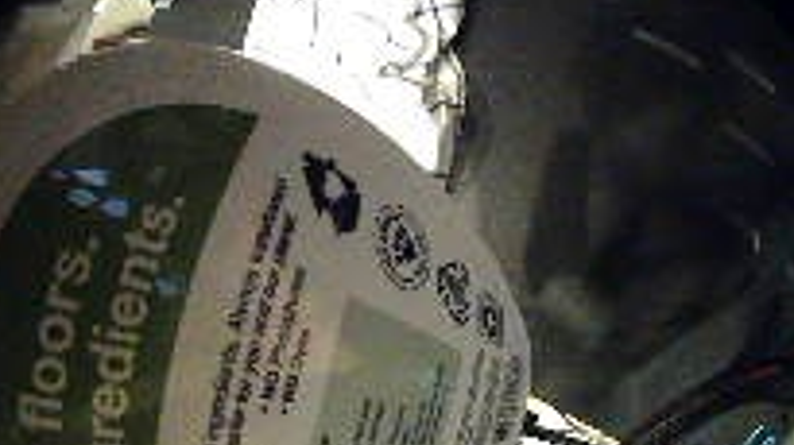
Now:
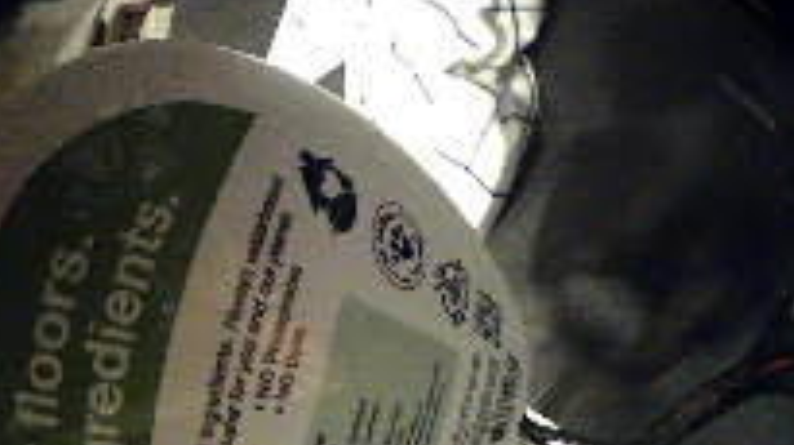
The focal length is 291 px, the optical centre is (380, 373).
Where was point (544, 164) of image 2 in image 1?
[478, 145]
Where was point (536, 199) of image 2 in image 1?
[477, 186]
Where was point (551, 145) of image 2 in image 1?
[483, 127]
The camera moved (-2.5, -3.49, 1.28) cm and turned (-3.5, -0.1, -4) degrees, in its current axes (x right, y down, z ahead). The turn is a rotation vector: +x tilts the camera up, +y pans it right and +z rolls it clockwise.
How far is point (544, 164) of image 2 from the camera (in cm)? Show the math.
Same point in image 1: (478, 145)
Lens distortion: too large to triangulate
Estimated depth ≈ 15.4 cm
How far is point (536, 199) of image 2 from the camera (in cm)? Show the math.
Same point in image 1: (477, 186)
Lens distortion: too large to triangulate
Estimated depth ≈ 17.1 cm
